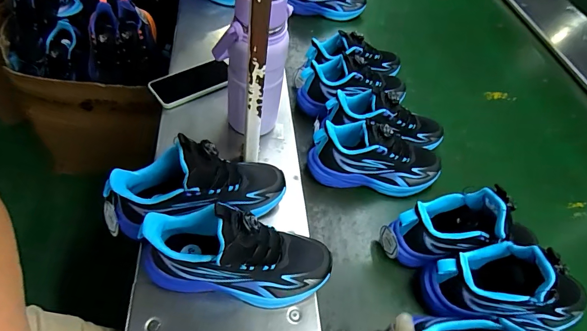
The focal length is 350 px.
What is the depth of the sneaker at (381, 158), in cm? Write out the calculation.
Opposite edges: (309, 149), (441, 170)
Actual size parallel to the image plane: about 22.5 cm
Apparent size = sqrt((441 - 309)^2 + (170 - 149)^2) = 134 px
Depth = focal length * actual size / apparent size = 350 * 22.5 / 134 = 58.8 cm
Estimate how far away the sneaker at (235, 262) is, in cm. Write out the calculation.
Opposite edges: (140, 235), (331, 272)
Actual size parallel to the image plane: about 23.7 cm
Apparent size = sqrt((331 - 140)^2 + (272 - 235)^2) = 195 px
Depth = focal length * actual size / apparent size = 350 * 23.7 / 195 = 42.5 cm
